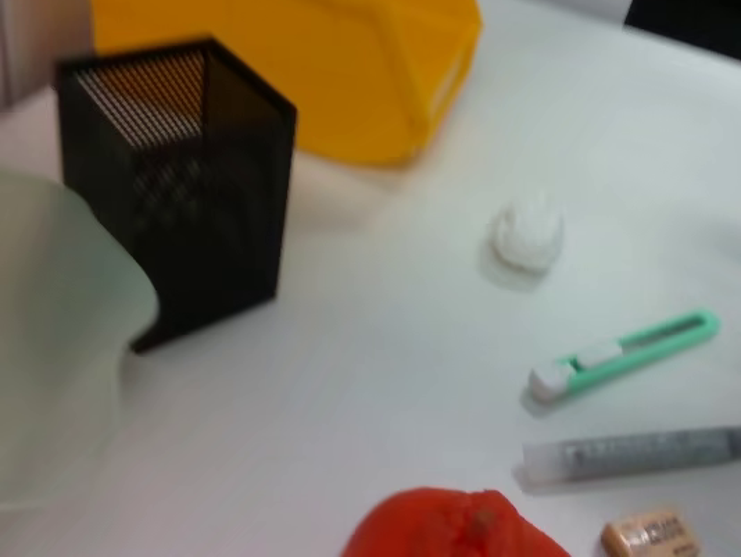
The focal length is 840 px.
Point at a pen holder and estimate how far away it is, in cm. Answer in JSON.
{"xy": [182, 182], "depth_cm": 32.8}
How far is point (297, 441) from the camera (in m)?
0.354
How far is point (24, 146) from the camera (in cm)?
47.2
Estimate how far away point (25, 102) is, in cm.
53.4
